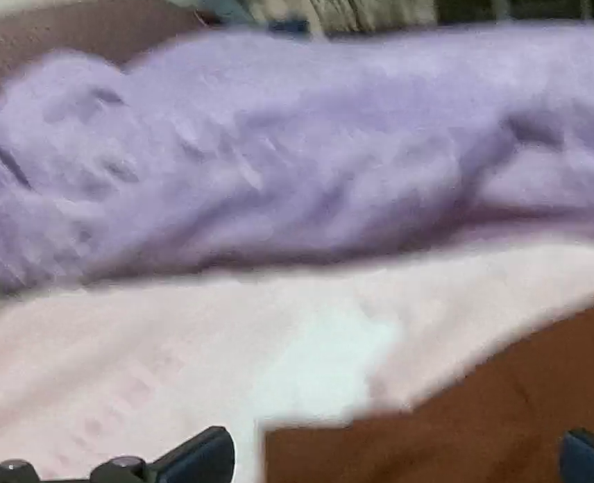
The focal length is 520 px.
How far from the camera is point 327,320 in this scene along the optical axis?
12.40 inches

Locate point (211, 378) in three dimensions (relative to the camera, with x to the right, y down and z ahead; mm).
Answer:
(-52, 78, 296)

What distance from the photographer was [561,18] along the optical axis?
314.3 cm

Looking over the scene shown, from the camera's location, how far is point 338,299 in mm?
332

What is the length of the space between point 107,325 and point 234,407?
172 mm

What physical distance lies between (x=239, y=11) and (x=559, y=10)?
232.1 centimetres

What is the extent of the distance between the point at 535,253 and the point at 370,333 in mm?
127

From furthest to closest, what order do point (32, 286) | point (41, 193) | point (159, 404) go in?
point (41, 193), point (32, 286), point (159, 404)

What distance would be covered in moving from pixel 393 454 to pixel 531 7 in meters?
3.79

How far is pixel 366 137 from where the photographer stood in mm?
442

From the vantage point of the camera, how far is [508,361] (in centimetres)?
20.7

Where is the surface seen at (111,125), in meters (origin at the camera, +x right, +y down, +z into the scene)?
(-0.268, -0.168, 0.699)

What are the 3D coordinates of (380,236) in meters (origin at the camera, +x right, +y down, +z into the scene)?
(0.057, -0.004, 0.356)

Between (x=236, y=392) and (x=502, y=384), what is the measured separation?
0.15m

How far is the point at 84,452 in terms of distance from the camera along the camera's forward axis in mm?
264

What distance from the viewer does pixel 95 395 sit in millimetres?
313

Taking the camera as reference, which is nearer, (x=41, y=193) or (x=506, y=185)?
(x=506, y=185)

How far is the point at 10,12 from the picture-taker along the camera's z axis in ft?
4.12

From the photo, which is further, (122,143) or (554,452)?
(122,143)

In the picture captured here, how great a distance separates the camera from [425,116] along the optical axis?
1.653 ft

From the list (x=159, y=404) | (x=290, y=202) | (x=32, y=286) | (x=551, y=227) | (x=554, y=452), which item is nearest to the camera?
(x=554, y=452)

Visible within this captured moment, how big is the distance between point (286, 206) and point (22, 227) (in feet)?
1.10

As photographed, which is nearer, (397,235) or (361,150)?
(397,235)
